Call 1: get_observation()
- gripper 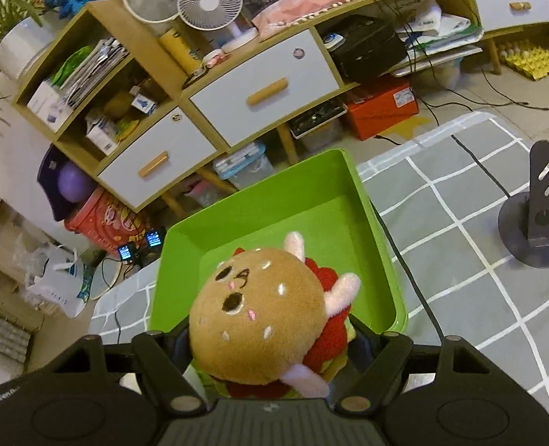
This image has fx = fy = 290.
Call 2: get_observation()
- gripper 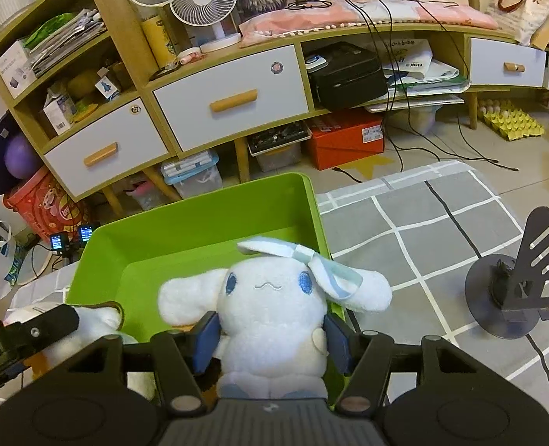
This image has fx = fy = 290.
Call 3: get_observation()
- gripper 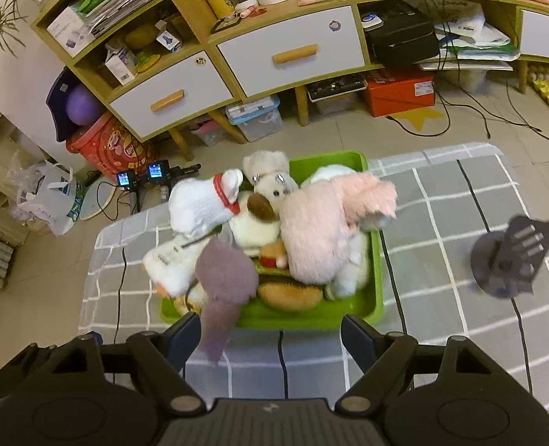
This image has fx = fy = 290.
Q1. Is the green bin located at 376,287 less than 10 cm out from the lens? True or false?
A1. False

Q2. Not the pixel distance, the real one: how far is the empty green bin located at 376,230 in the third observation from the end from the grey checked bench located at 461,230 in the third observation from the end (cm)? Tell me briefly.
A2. Looks like 10.4 cm.

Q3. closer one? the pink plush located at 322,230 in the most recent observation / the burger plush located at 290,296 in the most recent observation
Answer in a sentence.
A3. The pink plush is in front.

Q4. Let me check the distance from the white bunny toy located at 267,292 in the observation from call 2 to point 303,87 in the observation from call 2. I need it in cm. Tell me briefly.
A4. Straight line: 69.6 cm.

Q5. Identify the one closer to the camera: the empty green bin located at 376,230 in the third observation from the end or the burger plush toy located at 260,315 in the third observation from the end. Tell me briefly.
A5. Going with the burger plush toy.

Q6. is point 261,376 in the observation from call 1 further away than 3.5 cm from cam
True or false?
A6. True

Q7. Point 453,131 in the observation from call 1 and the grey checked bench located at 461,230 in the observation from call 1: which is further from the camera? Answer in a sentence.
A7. That's point 453,131 in the observation from call 1.

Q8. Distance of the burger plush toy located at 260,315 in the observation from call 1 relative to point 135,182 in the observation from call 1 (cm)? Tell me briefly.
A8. 90.6 cm

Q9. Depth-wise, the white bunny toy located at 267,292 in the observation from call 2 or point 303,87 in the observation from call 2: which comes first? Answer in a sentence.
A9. The nearer one is the white bunny toy located at 267,292 in the observation from call 2.

